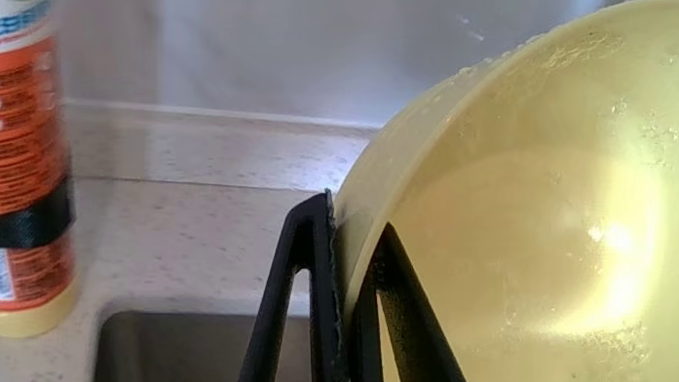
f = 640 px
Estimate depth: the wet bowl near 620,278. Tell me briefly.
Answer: 19.6 cm, roughly.
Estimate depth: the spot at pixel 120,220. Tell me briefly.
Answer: 36.2 cm, roughly.
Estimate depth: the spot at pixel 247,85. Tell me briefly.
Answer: 38.3 cm, roughly.
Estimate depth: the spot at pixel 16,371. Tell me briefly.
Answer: 26.8 cm, roughly.
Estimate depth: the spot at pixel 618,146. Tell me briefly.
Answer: 18.1 cm, roughly.
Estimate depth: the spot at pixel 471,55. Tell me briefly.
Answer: 40.4 cm, roughly.
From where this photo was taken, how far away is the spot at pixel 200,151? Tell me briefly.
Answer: I'd estimate 39.7 cm.
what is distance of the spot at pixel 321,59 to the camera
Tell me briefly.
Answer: The camera is 38.5 cm from the spot at pixel 321,59.
